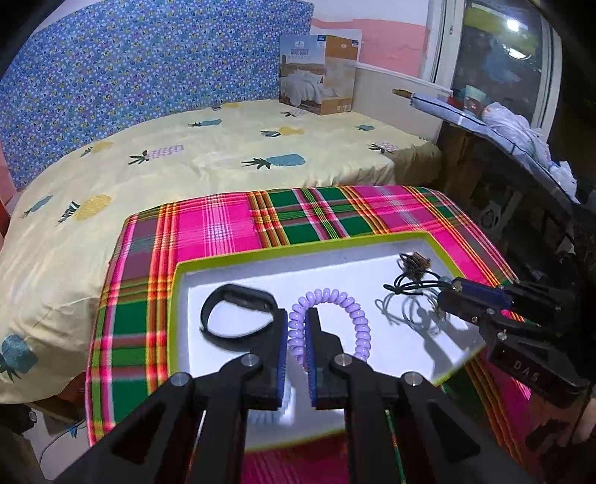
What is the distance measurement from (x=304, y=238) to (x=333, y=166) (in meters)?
0.409

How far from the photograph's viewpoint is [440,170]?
990 millimetres

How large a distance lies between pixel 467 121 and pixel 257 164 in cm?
56.3

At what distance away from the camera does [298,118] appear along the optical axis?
1006 millimetres

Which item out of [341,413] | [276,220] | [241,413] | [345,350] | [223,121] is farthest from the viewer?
[223,121]

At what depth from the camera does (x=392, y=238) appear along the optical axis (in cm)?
23.8

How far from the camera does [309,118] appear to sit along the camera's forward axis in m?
1.031

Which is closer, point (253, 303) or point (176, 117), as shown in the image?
point (253, 303)

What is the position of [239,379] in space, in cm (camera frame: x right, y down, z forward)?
(-1.8, 3.9, 6.4)

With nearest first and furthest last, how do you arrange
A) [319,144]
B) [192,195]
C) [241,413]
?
1. [241,413]
2. [192,195]
3. [319,144]

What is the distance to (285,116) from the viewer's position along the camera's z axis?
1.009m

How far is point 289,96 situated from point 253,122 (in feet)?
1.882

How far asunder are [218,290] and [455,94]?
4.500 feet

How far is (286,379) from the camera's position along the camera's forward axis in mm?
151

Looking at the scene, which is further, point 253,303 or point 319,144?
point 319,144

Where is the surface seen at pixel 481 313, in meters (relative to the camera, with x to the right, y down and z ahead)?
(0.132, 0.041, 0.118)

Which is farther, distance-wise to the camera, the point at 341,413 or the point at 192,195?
the point at 192,195

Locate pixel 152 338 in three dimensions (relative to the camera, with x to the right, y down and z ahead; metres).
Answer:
(-0.121, 0.071, 0.158)

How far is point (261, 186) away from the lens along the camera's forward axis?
18.56 inches

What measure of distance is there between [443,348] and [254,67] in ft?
5.082

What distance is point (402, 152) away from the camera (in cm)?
78.8

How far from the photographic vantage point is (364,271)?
0.234m

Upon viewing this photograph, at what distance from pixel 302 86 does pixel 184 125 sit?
0.731 m
